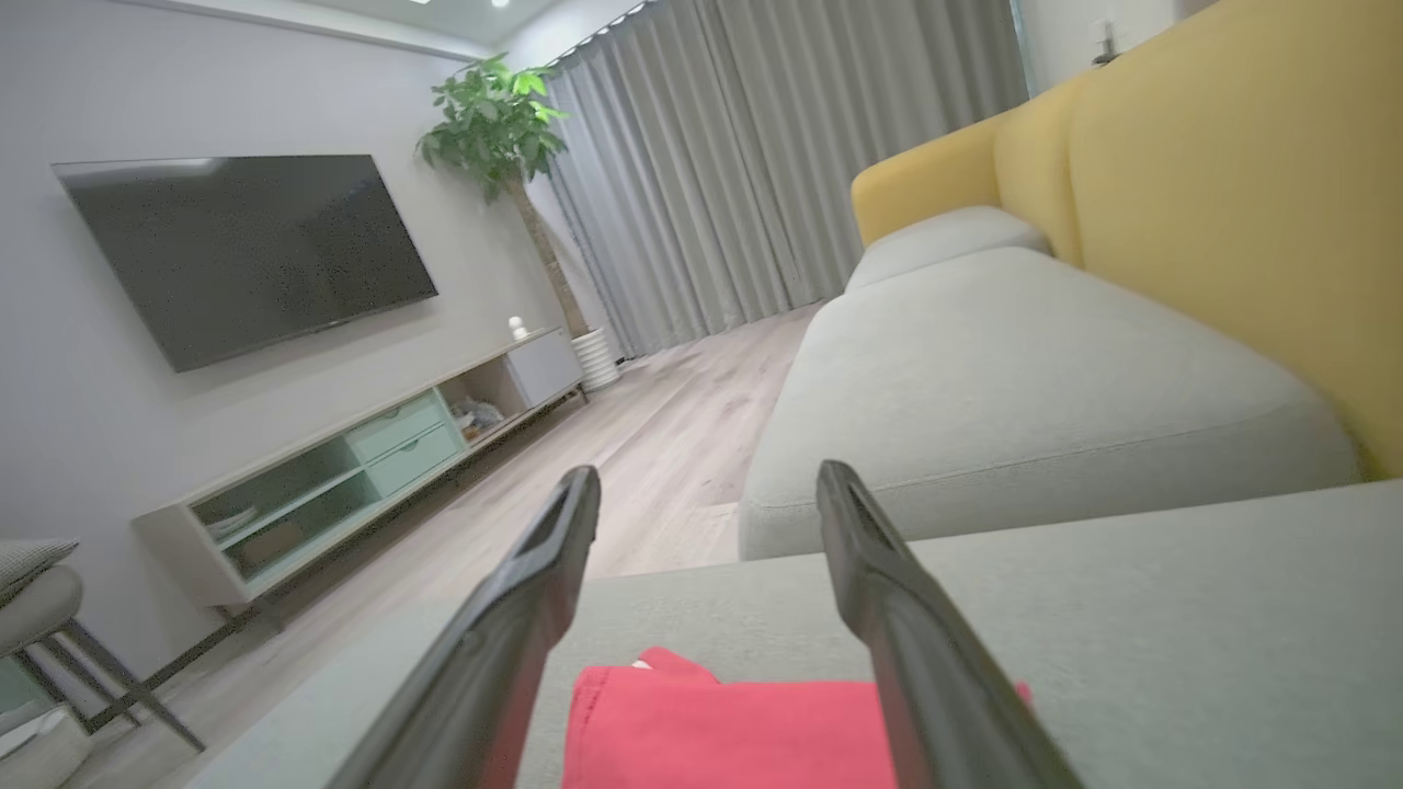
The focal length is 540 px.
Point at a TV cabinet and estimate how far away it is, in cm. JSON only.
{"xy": [363, 459], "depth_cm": 200.9}
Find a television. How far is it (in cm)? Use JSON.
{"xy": [253, 253], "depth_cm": 198.8}
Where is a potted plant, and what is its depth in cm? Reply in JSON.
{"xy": [494, 111], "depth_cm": 279.0}
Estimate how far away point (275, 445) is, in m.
2.02
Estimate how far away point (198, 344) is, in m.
1.78
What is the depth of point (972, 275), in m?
1.09
